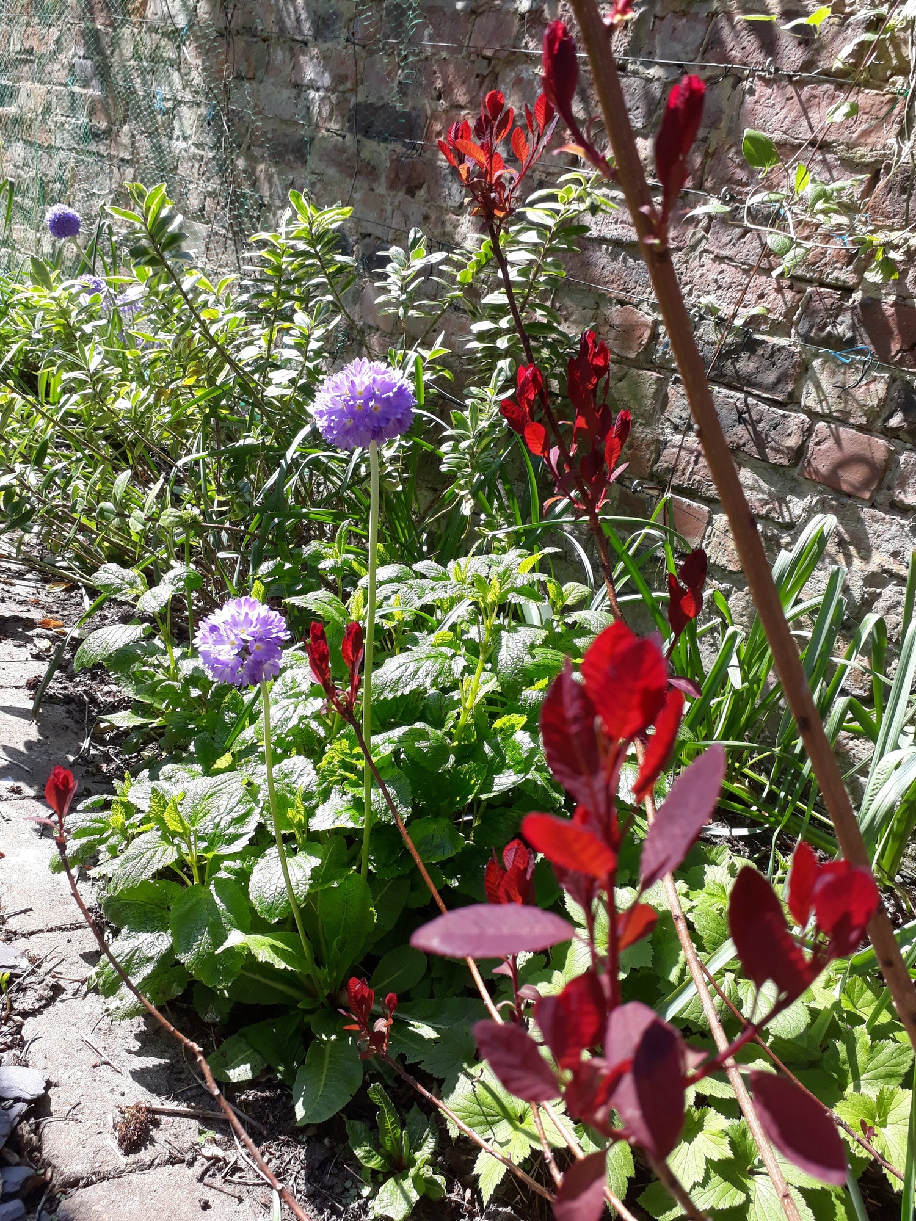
Prompt: Is the spot at pixel (390, 114) nearer to the camera than the red brick at (811, 113), or the other way round?
Response: the red brick at (811, 113)

Prompt: How far does the stone wall block at (846, 460) lie from the point of view of this shot? A rough figure will do.
Response: 1.6 metres

Prompt: What distance separates the spot at pixel (617, 258) from the camera? A rough figure will do.
Response: 1.8 metres

Prompt: How far would I have to move to get from the red brick at (811, 113) to the stone wall block at (846, 460) in a straight line? A rough figure will do.
Response: 0.5 metres

Prompt: For the spot at pixel (173, 1022) and the spot at pixel (859, 897), how much farther from the camera is the first? A rough figure will do.
Response: 0.7 metres

